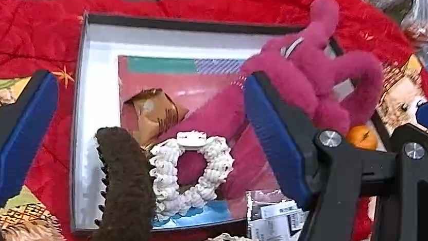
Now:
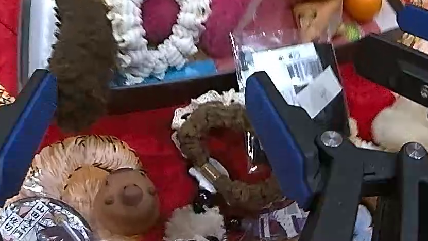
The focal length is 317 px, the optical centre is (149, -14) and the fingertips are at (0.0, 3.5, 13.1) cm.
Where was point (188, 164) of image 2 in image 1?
out of view
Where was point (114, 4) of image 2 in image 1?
[156, 165]
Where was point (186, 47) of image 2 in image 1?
[208, 195]
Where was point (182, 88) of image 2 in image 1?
[202, 231]
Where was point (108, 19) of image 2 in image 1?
[151, 177]
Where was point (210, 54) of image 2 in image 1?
[226, 197]
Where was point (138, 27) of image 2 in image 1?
[174, 184]
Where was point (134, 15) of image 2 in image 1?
[172, 175]
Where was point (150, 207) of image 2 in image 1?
out of view
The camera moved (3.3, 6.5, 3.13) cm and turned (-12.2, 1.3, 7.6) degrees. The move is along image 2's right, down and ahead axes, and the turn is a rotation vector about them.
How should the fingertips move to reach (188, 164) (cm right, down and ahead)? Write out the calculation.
Match in image 1: out of view, so can't triangulate
Depth ≈ 16.5 cm
Right of the camera ≈ 2.3 cm
Down from the camera ≈ 10.5 cm
Offset = (right, down, depth) - fingertips = (2.3, 10.5, 16.5) - (0.0, 3.5, 13.1) = (2.3, 7.0, 3.4) cm
If I closed now, would that point be between the fingertips? no
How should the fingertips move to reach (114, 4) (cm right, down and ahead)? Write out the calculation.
Match in image 1: (156, 165)
Lens distortion: too large to triangulate
Depth ≈ 17.6 cm
Right of the camera = (x - centre x) · depth / focal length = (114 - 149) · 17.6 / 317 = -1.9 cm
Down from the camera = (y - centre y) · depth / focal length = (4 - (-14)) · 17.6 / 317 = 1.0 cm
Offset = (right, down, depth) - fingertips = (-1.9, 1.0, 17.6) - (0.0, 3.5, 13.1) = (-1.9, -2.5, 4.5) cm
If I closed now, would that point be between the fingertips? no
